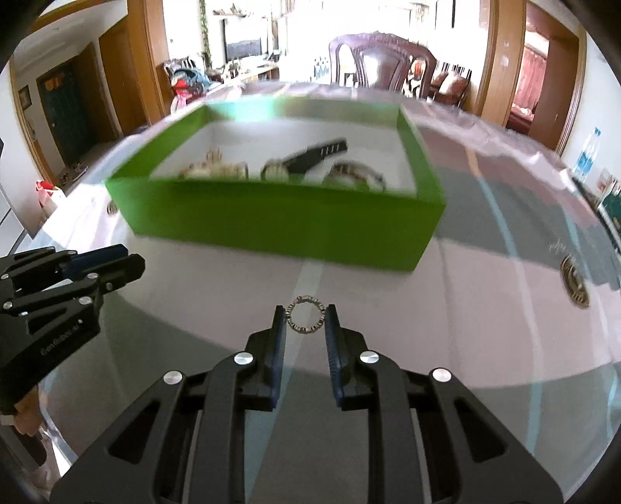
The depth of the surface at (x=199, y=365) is 0.135 m.
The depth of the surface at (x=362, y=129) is 0.280 m.
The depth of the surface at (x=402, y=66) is 0.705 m.
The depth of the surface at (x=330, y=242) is 0.163 m.
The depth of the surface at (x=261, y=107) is 0.285 m.
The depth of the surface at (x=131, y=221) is 0.197 m.
